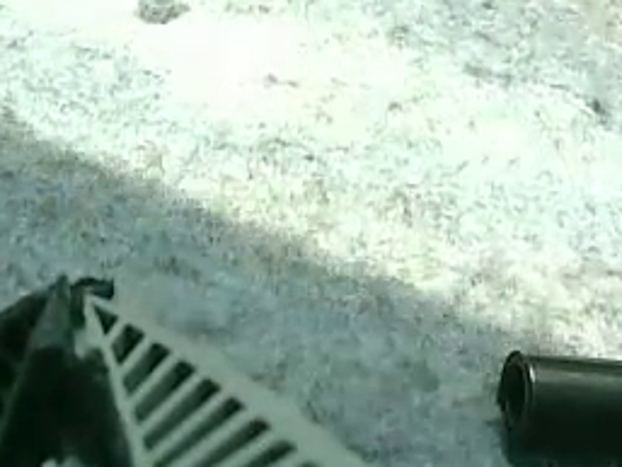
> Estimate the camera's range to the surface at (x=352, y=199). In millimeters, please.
269 mm
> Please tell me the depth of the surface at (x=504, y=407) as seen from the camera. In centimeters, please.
24.7 cm
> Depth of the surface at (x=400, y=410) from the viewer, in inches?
9.5 in
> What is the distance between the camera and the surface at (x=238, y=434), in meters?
0.107 m
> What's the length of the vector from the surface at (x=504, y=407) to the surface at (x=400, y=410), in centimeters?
2.2 cm
